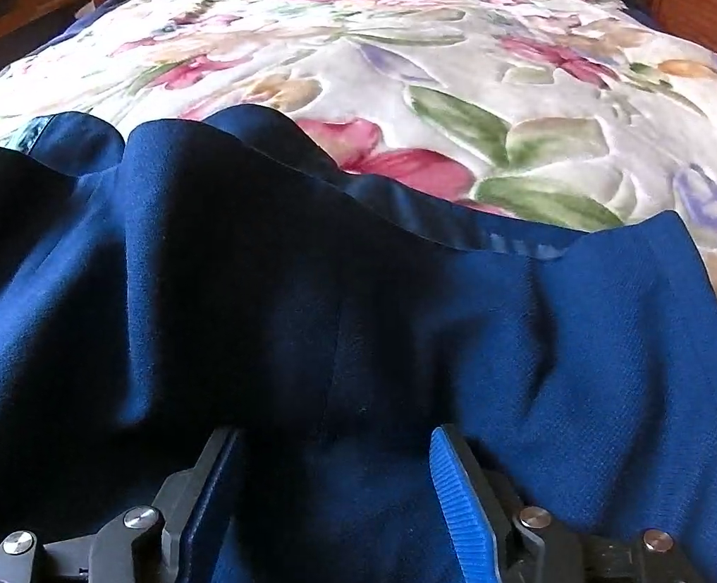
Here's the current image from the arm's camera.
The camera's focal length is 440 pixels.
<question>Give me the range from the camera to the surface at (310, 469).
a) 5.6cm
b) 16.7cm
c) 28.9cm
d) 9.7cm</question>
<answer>d) 9.7cm</answer>
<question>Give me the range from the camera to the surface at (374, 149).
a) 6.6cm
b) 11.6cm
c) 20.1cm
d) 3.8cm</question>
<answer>c) 20.1cm</answer>
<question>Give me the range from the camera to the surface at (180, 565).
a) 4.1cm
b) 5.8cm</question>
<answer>b) 5.8cm</answer>
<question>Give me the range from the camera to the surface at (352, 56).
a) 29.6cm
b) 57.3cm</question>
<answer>a) 29.6cm</answer>
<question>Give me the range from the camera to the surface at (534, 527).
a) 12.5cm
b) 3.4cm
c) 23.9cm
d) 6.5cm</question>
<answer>d) 6.5cm</answer>
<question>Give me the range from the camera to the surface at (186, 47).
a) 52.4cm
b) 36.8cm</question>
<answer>b) 36.8cm</answer>
